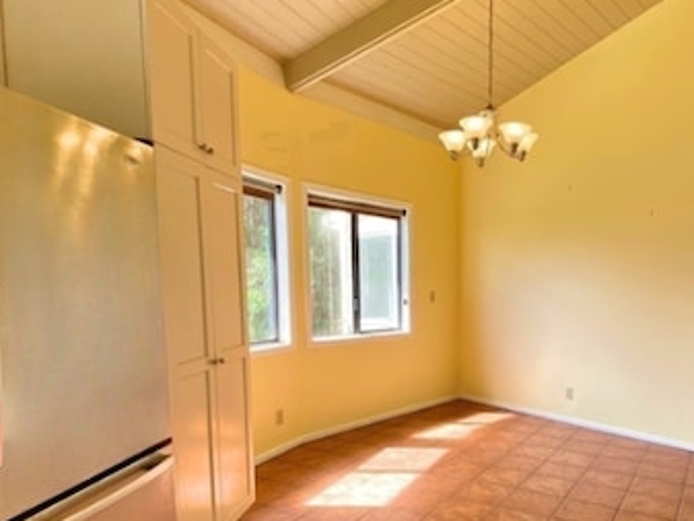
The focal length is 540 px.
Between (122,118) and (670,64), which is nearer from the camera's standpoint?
(122,118)

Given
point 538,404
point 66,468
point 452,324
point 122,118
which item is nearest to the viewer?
point 66,468

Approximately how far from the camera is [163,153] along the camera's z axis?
7.12 ft

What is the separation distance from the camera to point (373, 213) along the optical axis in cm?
479

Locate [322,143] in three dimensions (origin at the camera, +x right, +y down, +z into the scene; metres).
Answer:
(-0.12, -0.83, 4.29)

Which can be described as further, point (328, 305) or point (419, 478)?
point (328, 305)

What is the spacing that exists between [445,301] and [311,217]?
1.73m

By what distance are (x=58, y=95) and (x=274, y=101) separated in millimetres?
1866

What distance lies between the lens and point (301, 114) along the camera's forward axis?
13.6 feet

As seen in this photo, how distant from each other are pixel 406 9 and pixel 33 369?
2929mm

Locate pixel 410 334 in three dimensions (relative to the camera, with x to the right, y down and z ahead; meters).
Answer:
(0.63, 0.71, 4.94)

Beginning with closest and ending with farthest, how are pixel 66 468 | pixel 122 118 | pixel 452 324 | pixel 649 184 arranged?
pixel 66 468
pixel 122 118
pixel 649 184
pixel 452 324

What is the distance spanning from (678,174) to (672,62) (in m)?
0.79

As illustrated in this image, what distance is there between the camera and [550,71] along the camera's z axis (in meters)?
4.57

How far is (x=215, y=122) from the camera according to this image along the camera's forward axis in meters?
2.58

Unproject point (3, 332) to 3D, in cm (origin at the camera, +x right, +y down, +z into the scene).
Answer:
(-77, 19, 141)

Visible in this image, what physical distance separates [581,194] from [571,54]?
3.65ft

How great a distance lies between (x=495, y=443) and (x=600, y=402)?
102 centimetres

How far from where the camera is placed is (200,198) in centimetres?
242

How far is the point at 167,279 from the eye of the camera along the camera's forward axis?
6.99ft

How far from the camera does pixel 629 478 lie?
2964 millimetres

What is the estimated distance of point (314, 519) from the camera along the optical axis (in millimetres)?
2733

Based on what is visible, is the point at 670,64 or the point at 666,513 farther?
the point at 670,64
